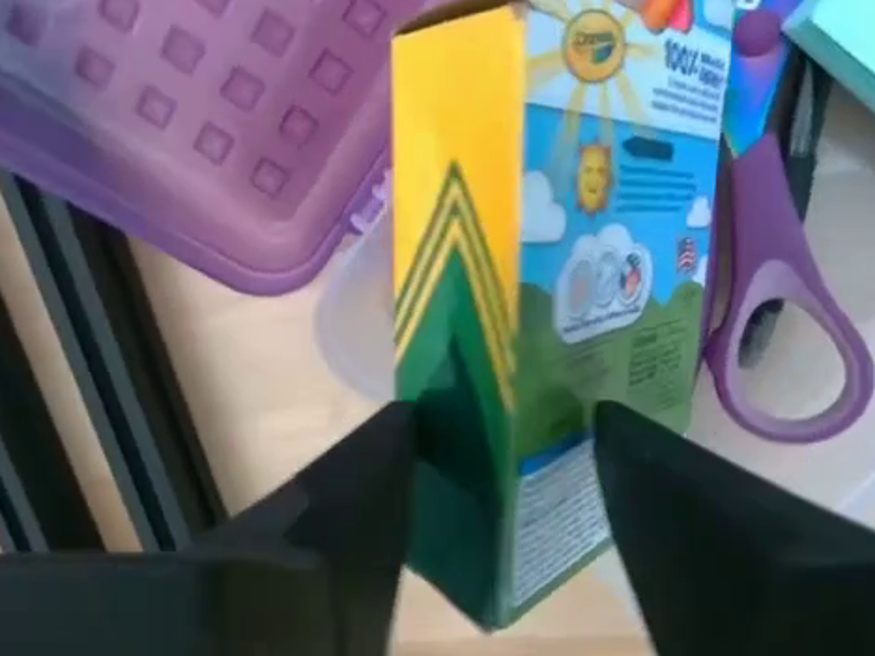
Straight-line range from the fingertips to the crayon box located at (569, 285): 1.2 inches.
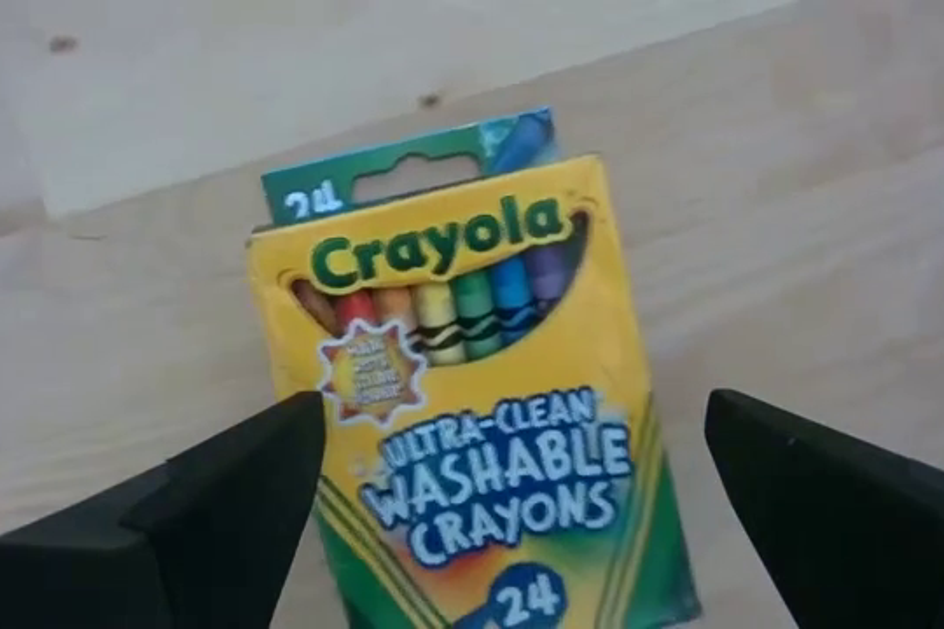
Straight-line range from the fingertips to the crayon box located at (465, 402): 0.4 inches.
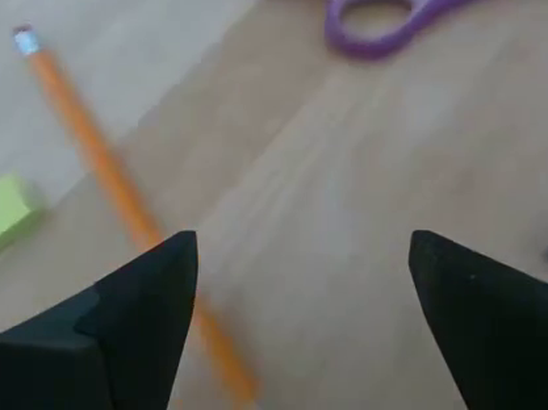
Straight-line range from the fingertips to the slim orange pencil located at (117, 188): 3.0 inches.
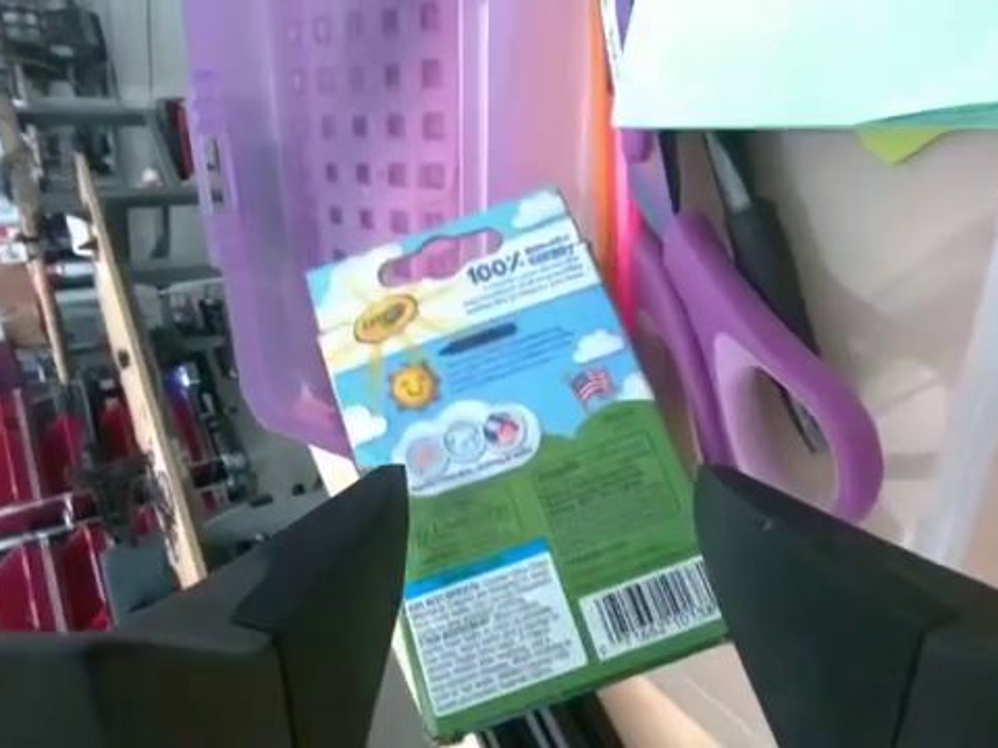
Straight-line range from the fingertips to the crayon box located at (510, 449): 1.5 inches.
